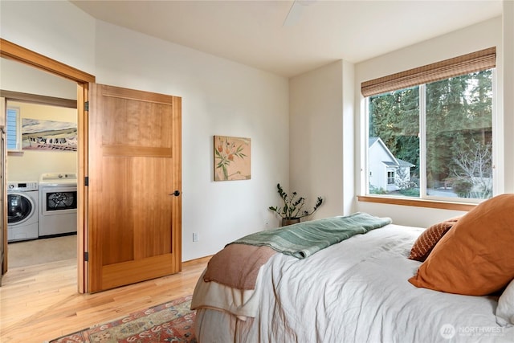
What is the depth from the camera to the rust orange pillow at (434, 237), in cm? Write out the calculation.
Edge pixels: (455, 217), (418, 261)
True size parallel to the image plane ≈ 32.1 cm
Apparent size = √((455 − 418)² + (261 − 217)²) = 57 px
Focal length ≈ 280 px
Distance from the camera = focal length × true size ÷ apparent size = 280 × 32.1 ÷ 57 = 157.7 cm
